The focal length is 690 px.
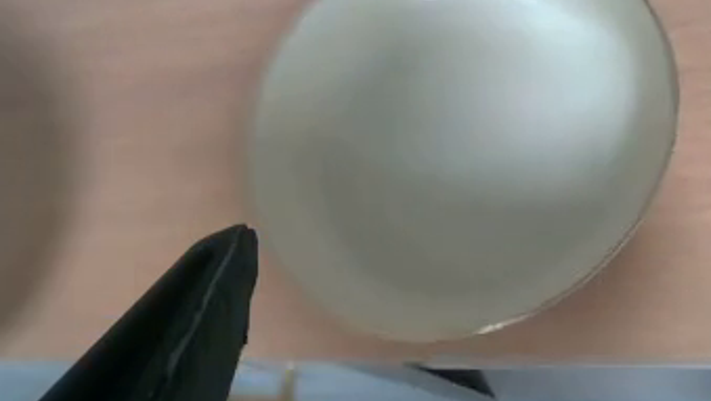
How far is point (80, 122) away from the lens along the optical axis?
0.359 metres

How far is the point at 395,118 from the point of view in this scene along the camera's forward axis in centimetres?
28.8

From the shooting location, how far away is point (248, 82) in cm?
32.9

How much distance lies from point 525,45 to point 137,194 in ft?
0.595

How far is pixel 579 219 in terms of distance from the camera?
0.238 m

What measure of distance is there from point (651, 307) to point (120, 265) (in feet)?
0.719

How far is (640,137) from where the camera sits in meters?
0.237

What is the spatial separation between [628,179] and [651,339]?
58 millimetres

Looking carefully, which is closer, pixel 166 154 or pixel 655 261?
pixel 655 261

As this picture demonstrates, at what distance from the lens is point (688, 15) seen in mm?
256

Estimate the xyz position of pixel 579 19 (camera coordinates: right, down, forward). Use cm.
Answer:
(8.2, -6.6, 24.7)

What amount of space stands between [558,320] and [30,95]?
0.292 metres

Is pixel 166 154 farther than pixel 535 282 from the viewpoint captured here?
Yes

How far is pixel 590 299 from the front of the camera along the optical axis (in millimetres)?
226

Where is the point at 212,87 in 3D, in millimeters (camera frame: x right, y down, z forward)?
(-63, -51, 336)

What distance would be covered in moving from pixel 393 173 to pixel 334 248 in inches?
1.51

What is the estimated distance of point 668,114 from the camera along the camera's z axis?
0.729 feet

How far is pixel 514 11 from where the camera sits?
0.264m

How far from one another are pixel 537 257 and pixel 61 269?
0.210m

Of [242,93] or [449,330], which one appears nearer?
[449,330]

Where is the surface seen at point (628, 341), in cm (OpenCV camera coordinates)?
(9.0, 4.6, 21.5)
